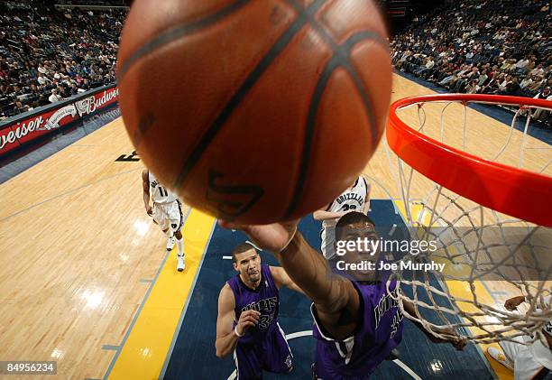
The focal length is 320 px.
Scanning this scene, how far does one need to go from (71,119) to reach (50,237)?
5182 millimetres

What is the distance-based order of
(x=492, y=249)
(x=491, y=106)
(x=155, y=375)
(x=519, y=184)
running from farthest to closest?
(x=491, y=106) > (x=492, y=249) > (x=155, y=375) > (x=519, y=184)

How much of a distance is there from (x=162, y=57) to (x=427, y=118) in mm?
9216

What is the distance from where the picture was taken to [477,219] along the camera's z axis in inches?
145

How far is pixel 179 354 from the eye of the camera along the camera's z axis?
276cm

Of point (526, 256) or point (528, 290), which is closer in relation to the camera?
point (528, 290)

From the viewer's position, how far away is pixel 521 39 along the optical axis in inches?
528

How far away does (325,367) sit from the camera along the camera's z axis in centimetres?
203

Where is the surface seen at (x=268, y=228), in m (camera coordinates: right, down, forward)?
(-0.02, 0.12, 1.03)

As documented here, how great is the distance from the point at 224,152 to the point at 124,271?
3.58m

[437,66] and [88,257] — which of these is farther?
[437,66]

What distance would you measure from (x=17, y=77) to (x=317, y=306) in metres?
13.8

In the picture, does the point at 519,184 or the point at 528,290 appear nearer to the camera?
the point at 519,184

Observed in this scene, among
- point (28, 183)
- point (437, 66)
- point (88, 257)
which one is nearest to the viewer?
point (88, 257)

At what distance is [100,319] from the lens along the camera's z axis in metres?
3.12

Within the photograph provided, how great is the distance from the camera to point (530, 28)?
1404 cm

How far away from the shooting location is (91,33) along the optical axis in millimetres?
19734

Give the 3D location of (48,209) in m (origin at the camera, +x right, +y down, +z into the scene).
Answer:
(-3.50, 0.31, 4.91)

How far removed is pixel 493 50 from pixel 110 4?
26.1 metres

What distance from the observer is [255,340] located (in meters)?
2.40

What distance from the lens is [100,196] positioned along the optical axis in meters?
5.23

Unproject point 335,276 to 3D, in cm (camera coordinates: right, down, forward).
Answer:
(27, 39, 145)

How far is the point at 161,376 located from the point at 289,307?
1287 mm
